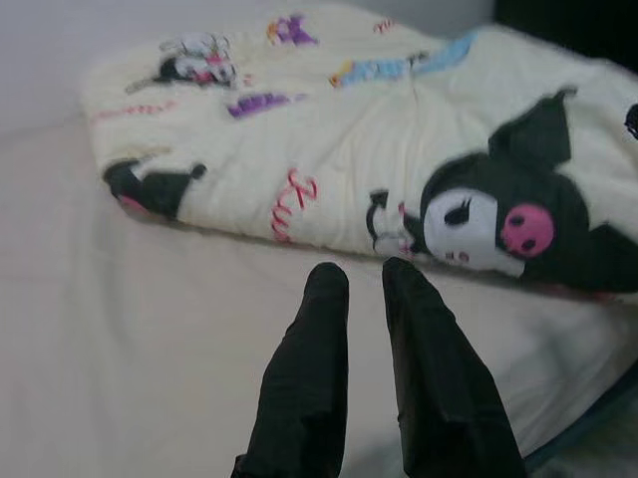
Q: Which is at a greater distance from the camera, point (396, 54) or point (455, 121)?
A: point (396, 54)
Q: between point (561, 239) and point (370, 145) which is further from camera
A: point (370, 145)
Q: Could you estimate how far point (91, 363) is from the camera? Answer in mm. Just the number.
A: 362
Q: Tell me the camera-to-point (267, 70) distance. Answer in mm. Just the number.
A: 775
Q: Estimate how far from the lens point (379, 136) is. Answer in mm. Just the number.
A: 406
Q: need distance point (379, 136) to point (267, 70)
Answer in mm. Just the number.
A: 459
